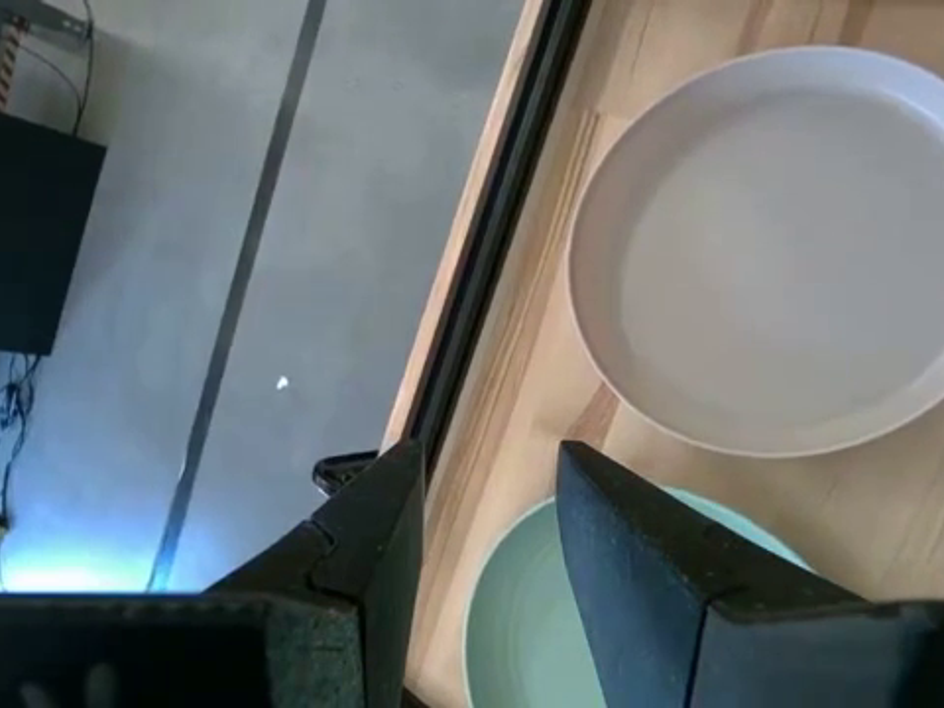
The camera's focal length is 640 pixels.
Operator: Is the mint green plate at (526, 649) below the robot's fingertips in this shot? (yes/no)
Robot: Yes.
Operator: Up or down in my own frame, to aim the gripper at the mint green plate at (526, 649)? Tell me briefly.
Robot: Go down.
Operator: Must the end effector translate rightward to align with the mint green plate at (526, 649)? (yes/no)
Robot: Yes.
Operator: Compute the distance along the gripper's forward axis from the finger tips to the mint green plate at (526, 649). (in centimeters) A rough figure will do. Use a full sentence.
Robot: Along the tool axis, the mint green plate at (526, 649) sits beyond the tool tip by 18 centimeters.
